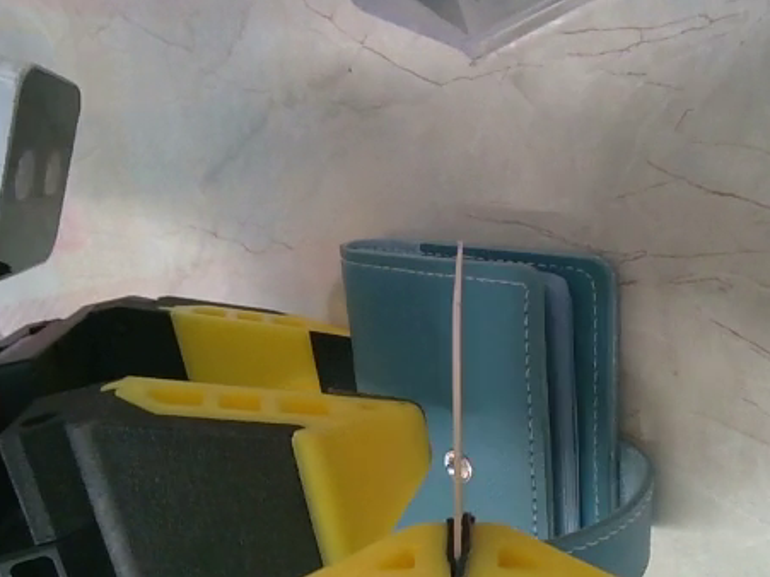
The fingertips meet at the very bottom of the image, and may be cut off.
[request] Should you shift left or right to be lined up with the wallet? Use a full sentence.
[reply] Relative to my fingers, the wallet is on my right.
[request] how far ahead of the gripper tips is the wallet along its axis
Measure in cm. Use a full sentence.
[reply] The approach-axis offset between the TCP and the wallet is 5.0 centimeters.
